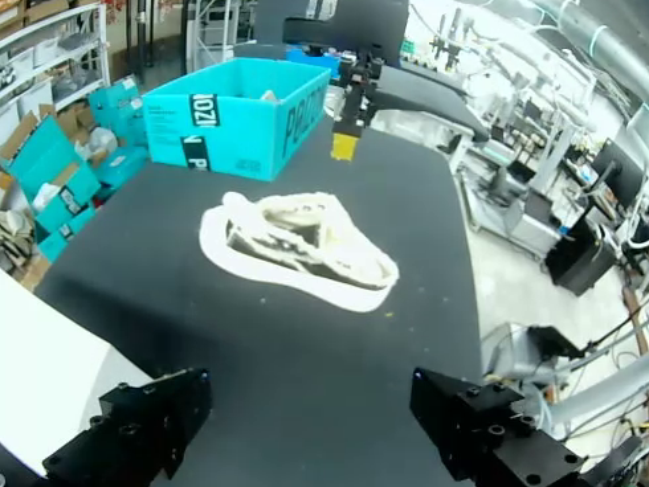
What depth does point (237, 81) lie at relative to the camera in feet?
2.321

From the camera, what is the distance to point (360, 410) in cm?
26.2

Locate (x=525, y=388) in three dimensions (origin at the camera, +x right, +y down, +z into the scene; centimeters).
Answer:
(73.9, 48.9, 71.5)

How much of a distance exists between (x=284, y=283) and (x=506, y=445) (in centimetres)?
32.9

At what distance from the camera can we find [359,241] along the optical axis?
0.361 metres

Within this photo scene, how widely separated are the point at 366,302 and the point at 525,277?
1878mm

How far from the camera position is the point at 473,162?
8.471ft

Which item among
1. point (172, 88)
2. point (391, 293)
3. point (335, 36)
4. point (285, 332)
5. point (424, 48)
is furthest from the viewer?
point (424, 48)

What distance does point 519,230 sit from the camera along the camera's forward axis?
5.475 ft

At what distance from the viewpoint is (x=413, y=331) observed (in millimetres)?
343

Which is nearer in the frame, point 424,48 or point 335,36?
point 335,36

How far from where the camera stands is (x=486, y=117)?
11.098 feet

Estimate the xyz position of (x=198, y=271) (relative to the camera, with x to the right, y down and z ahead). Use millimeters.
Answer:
(-169, 35, 347)

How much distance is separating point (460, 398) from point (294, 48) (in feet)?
5.514

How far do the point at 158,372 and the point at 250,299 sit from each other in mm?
146

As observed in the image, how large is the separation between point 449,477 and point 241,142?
0.576 metres

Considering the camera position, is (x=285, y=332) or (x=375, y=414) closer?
(x=375, y=414)

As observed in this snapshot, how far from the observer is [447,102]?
1.429 meters

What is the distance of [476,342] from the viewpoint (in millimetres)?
347

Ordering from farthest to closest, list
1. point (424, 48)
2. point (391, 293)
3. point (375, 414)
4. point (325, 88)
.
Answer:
point (424, 48) > point (325, 88) > point (391, 293) > point (375, 414)

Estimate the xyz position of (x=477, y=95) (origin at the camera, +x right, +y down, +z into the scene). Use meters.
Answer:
(2.265, -2.253, 3.290)

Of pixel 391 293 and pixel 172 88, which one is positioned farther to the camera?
pixel 172 88

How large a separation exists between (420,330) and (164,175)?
0.526 metres
